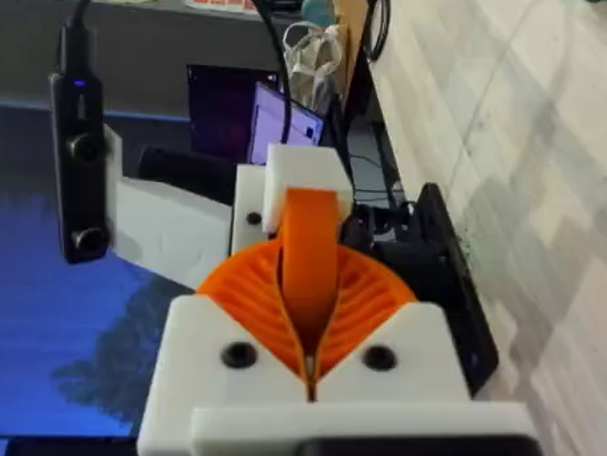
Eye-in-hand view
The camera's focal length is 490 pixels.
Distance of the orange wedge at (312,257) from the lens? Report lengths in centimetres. Close to 14.1cm.
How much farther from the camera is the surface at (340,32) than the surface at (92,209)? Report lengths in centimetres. It's 105.8cm deeper.
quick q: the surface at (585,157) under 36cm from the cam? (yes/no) Yes
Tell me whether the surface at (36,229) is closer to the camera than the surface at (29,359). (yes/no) No
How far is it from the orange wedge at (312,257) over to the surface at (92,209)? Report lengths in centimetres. Looks like 21.9cm.
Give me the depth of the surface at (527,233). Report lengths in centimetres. 32.3cm from the camera.
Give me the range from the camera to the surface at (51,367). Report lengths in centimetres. Roughly 202.7cm from the viewpoint.
